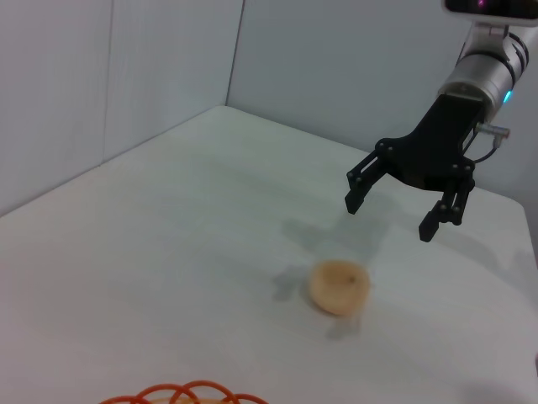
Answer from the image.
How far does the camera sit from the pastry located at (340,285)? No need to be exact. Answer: 0.55 m.
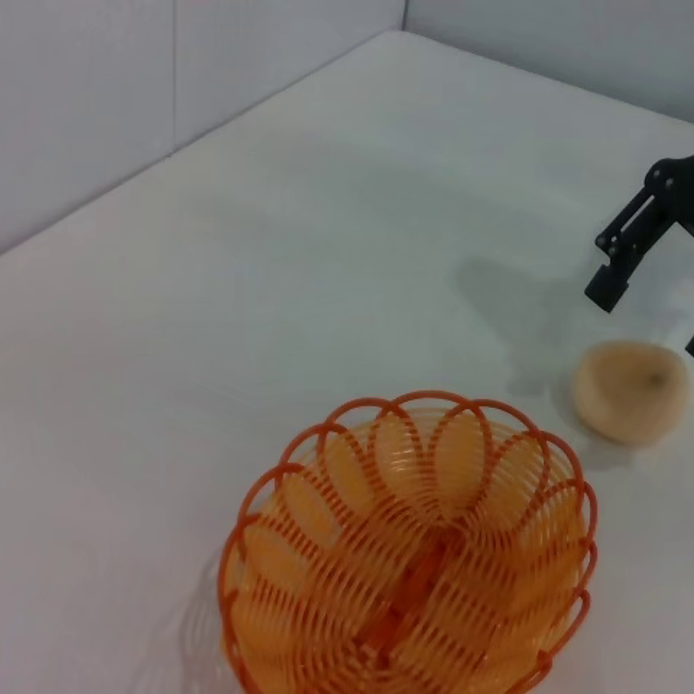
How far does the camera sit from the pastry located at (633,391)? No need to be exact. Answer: 0.50 m.
